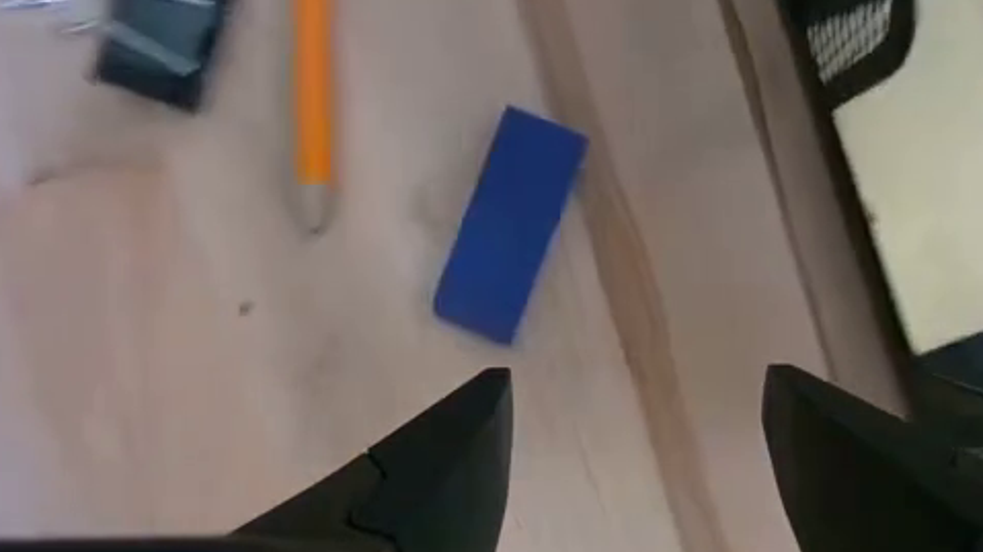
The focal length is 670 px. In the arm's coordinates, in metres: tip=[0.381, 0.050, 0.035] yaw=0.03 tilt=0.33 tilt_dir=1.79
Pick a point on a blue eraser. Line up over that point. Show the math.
Blue eraser: at (512, 224)
Spot straight below the gripper: (649, 364)
Error right in the picture ≈ -0.030 m
Error up in the picture ≈ 0.031 m
Picture right, in the arm's axes = (cos(yaw), sin(yaw)) = (cos(0.03), sin(0.03)) = (1.000, 0.030)
Picture up, in the arm's axes = (-sin(yaw), cos(yaw)) = (-0.030, 1.000)
Move = error right × picture right + error up × picture up = -0.030 × (1.000, 0.030) + 0.031 × (-0.030, 1.000) = (-0.031, 0.030) m
Target = tip + move = (0.381, 0.050) + (-0.031, 0.030) = (0.350, 0.080) m
Distance to move = √((-0.031)² + 0.030²) = 0.043 m
Already lined up (within 0.02 m)? 0.043 ≥ 0.02, so no
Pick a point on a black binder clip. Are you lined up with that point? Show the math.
Black binder clip: at (152, 15)
Spot straight below the gripper: (649, 364)
Error right in the picture ≈ -0.108 m
Error up in the picture ≈ 0.076 m
Picture right, in the arm's axes = (cos(yaw), sin(yaw)) = (cos(0.03), sin(0.03)) = (1.000, 0.030)
Picture up, in the arm's axes = (-sin(yaw), cos(yaw)) = (-0.030, 1.000)
Move = error right × picture right + error up × picture up = -0.108 × (1.000, 0.030) + 0.076 × (-0.030, 1.000) = (-0.110, 0.073) m
Target = tip + move = (0.381, 0.050) + (-0.110, 0.073) = (0.271, 0.123) m
Distance to move = √((-0.110)² + 0.073²) = 0.132 m
Lined up (within 0.02 m)? 0.132 ≥ 0.02, so no
